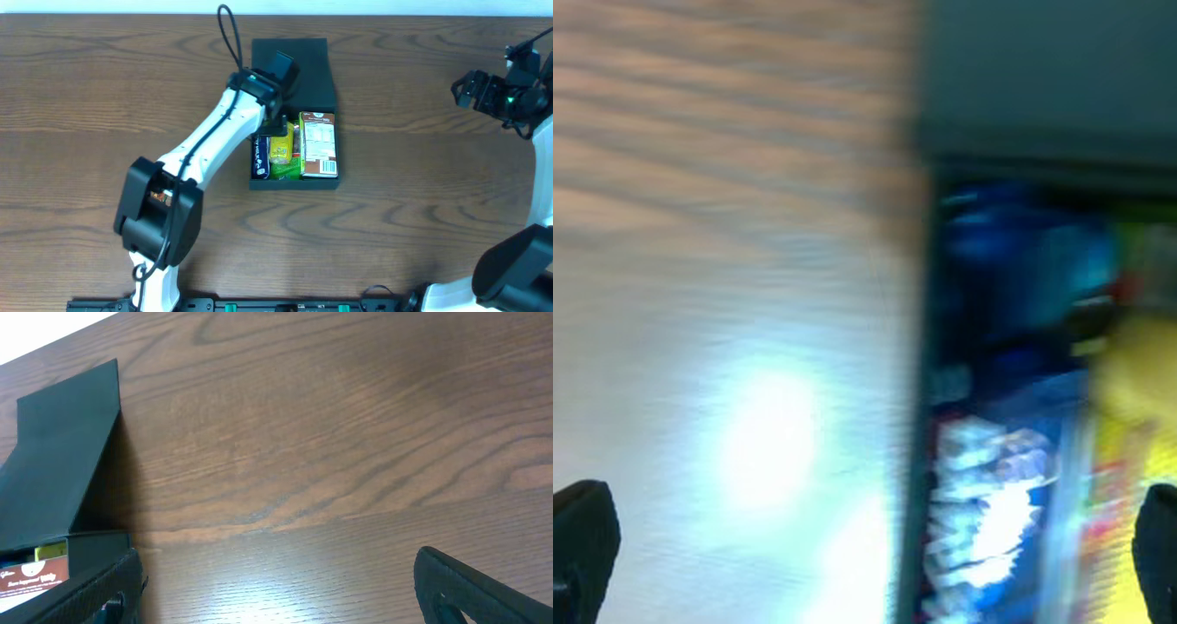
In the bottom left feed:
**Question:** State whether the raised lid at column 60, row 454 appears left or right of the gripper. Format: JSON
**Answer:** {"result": "left"}

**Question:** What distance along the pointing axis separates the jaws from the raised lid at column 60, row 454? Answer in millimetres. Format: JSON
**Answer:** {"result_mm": 270}

